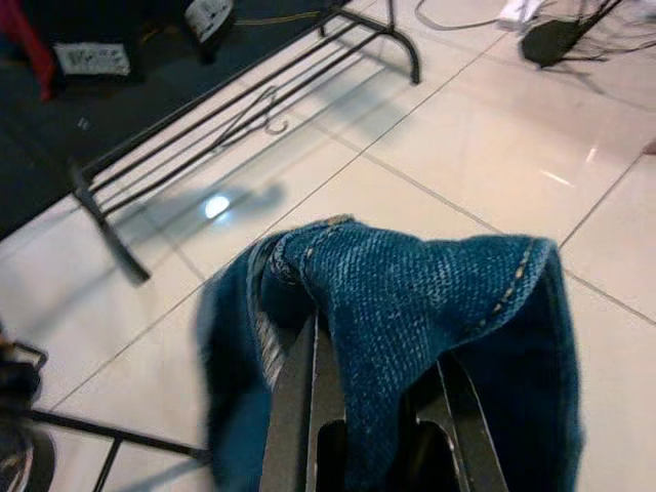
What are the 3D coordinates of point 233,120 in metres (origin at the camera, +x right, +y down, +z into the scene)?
(-0.290, -0.373, 1.255)

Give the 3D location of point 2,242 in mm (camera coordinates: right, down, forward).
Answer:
(-908, -3, 1148)

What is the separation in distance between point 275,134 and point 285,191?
232mm

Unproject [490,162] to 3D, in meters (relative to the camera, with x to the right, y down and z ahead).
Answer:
(0.381, -0.192, 0.976)

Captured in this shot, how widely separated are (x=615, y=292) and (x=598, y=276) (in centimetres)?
4.2

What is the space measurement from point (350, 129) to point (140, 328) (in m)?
0.72

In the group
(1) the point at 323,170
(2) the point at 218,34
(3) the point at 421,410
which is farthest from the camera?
(1) the point at 323,170

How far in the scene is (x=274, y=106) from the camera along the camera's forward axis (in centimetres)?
124.1

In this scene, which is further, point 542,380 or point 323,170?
point 323,170

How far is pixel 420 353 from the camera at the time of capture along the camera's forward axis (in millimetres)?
64

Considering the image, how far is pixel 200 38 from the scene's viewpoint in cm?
75.7

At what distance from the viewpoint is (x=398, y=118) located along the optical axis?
1.12 meters

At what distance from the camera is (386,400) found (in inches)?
2.51

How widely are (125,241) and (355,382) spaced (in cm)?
112.4

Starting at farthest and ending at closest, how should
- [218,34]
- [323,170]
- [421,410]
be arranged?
1. [323,170]
2. [218,34]
3. [421,410]

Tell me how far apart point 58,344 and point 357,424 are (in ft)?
3.52

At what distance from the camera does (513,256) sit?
2.70 inches

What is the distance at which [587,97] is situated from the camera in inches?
40.88

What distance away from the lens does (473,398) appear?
68mm

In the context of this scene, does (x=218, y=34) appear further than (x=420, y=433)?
Yes

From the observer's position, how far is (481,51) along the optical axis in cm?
122.4

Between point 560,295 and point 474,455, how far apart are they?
0.03 m

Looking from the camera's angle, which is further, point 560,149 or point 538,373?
point 560,149
